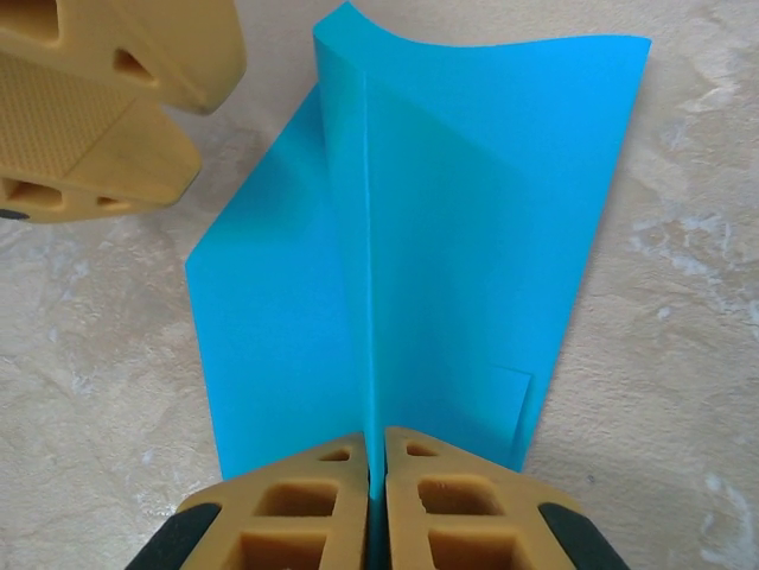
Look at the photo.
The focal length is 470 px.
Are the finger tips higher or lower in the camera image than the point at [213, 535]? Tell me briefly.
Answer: The finger tips are higher in the camera image.
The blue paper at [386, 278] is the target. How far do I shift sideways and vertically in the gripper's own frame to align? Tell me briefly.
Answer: Go 0.1 centimeters to the right and 2.2 centimeters up.
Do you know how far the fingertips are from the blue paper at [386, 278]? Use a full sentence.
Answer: The blue paper at [386, 278] is located 4.1 centimeters from the end effector's fingertips.
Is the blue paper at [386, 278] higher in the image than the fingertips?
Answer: Yes.
